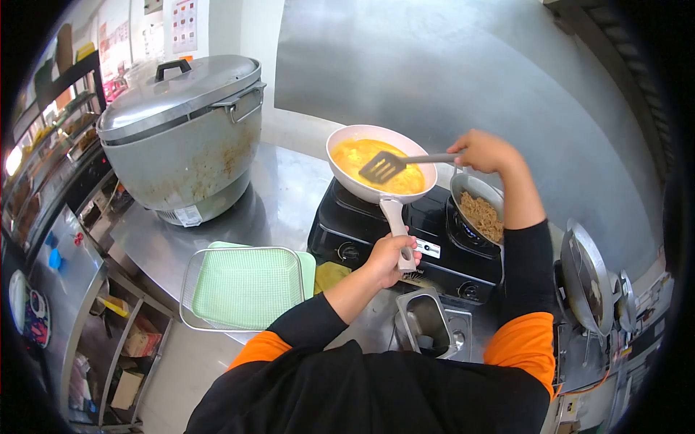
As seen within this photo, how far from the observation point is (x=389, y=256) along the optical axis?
0.342 meters

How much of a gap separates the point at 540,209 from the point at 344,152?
52.9 centimetres

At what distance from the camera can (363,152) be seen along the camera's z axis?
0.637 m

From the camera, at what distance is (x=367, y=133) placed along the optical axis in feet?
2.166

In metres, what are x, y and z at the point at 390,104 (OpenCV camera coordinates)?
(0.222, -0.510, 0.866)

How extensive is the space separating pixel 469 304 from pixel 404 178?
1.423 feet

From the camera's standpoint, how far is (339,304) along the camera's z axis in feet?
1.060

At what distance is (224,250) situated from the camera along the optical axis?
0.528 meters

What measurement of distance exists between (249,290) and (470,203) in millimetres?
693

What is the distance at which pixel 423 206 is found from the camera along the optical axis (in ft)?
2.225

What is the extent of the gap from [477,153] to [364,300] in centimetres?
27.6

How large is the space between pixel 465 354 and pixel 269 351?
543 mm

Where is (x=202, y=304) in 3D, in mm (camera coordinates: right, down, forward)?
(-338, 204, 442)

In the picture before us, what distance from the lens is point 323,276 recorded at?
0.558 metres

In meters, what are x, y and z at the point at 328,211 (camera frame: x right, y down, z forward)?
(-0.032, -0.024, 0.582)

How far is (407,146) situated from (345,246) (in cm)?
37.8

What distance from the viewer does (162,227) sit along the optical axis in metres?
0.585

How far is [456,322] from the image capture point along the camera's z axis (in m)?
0.537
